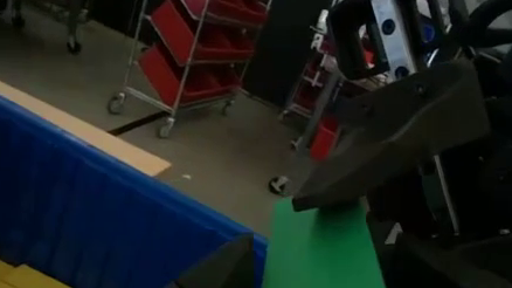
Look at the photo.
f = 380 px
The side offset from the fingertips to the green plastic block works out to 0.3 cm to the left.
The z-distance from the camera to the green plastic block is 9.8 cm.
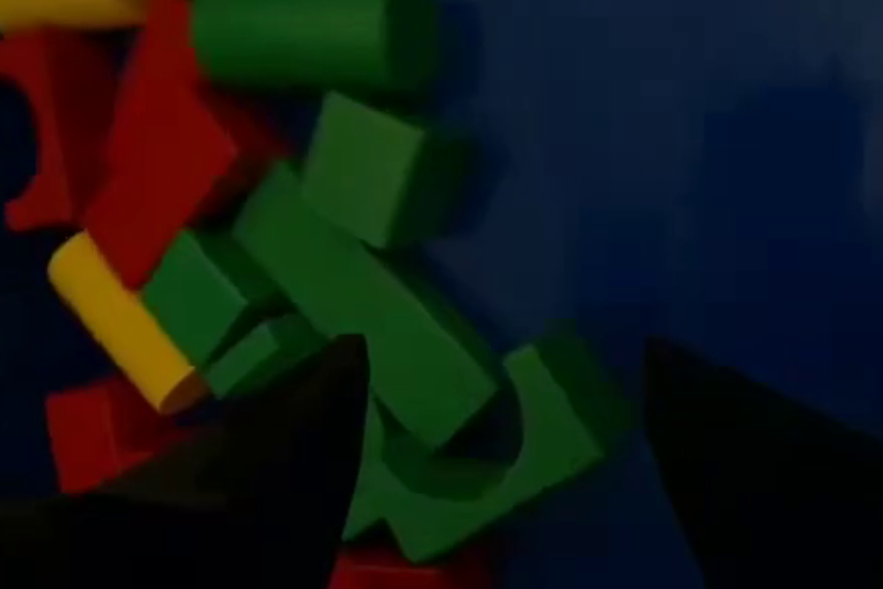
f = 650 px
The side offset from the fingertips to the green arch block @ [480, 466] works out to 0.3 cm to the left.
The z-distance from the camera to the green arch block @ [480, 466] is 17.1 cm.
